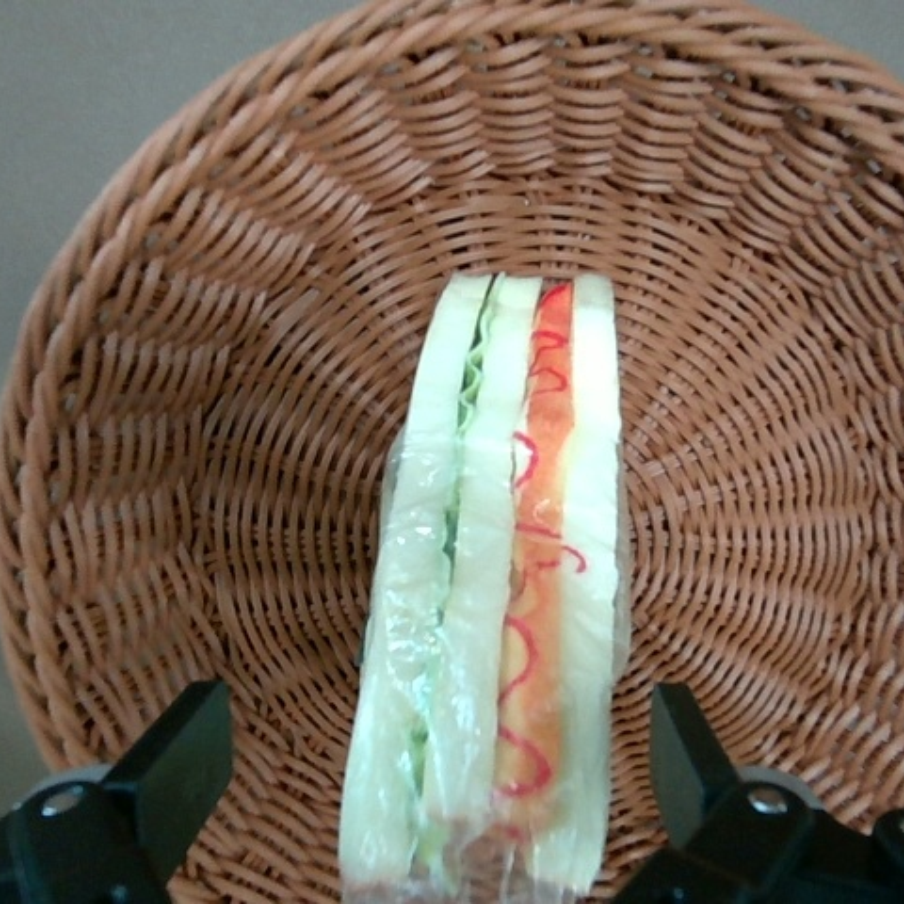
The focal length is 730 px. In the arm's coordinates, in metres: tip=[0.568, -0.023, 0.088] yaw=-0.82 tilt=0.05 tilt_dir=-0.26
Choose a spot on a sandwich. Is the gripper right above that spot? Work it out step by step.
Sandwich: pixel (498, 584)
Where the gripper would land: (446, 695)
Error right in the picture ≈ 0.011 m
Error up in the picture ≈ 0.029 m
Picture right, in the arm's axes = (cos(yaw), sin(yaw)) = (cos(-0.82), sin(-0.82)) = (0.682, -0.731)
Picture up, in the arm's axes = (-sin(yaw), cos(yaw)) = (0.731, 0.682)
Move = error right × picture right + error up × picture up = 0.011 × (0.682, -0.731) + 0.029 × (0.731, 0.682) = (0.029, 0.012) m
Goal = tip + move = (0.568, -0.023) + (0.029, 0.012) = (0.597, -0.011) m
Length of the move = √(0.029² + 0.012²) = 0.031 m
Lined up (within 0.02 m)? 0.031 ≥ 0.02, so no
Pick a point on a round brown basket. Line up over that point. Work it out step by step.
Round brown basket: pixel (157, 375)
Where the gripper would land: (446, 695)
Error right in the picture ≈ -0.081 m
Error up in the picture ≈ 0.071 m
Picture right, in the arm's axes = (cos(yaw), sin(yaw)) = (cos(-0.82), sin(-0.82)) = (0.682, -0.731)
Picture up, in the arm's axes = (-sin(yaw), cos(yaw)) = (0.731, 0.682)
Move = error right × picture right + error up × picture up = -0.081 × (0.682, -0.731) + 0.071 × (0.731, 0.682) = (-0.003, 0.108) m
Goal = tip + move = (0.568, -0.023) + (-0.003, 0.108) = (0.565, 0.085) m
Length of the move = √((-0.003)² + 0.108²) = 0.108 m
Lined up before the move (within 0.02 m)? 0.108 ≥ 0.02, so no
